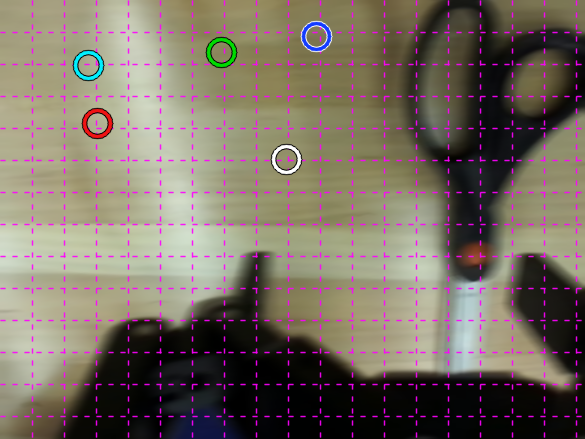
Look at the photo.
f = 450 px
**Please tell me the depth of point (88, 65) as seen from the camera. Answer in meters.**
0.19

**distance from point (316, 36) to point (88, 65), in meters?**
0.10

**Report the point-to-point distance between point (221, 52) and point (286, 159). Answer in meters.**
0.05

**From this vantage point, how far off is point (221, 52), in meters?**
0.18

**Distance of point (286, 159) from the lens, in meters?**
0.20

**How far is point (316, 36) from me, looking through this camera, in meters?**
0.18

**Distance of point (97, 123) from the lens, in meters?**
0.20

